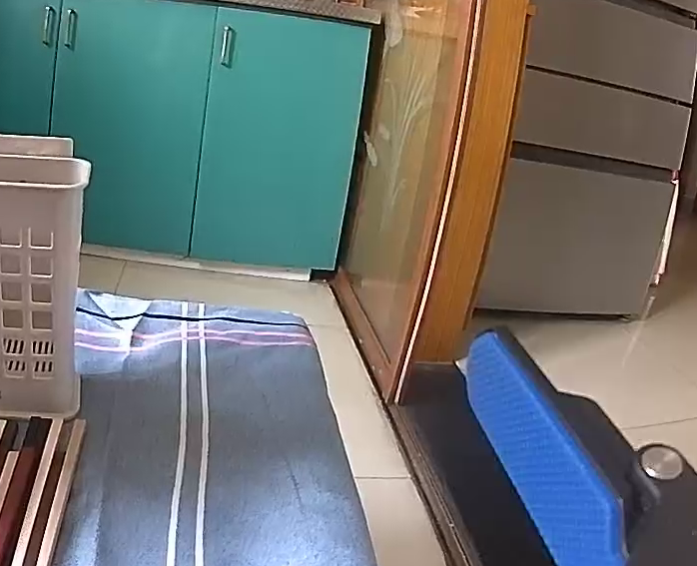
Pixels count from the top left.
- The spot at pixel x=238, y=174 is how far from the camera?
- about 1.68 m
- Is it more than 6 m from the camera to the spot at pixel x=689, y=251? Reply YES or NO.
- NO
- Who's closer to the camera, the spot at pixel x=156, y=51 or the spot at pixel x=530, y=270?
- the spot at pixel x=156, y=51
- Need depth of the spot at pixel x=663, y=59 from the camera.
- about 1.69 m
